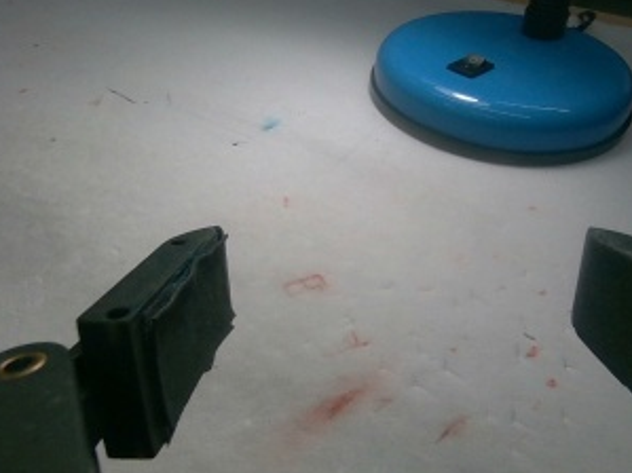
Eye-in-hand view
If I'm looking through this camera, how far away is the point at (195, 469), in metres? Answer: It's 0.117 m away.
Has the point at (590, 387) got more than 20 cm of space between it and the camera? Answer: no
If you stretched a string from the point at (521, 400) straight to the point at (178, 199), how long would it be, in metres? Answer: Estimated: 0.147 m.
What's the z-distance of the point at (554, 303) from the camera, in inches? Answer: I'd say 5.8 in.
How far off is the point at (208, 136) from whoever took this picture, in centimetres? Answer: I'd estimate 22.9 cm.
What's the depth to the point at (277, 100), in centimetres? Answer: About 25.4 cm.
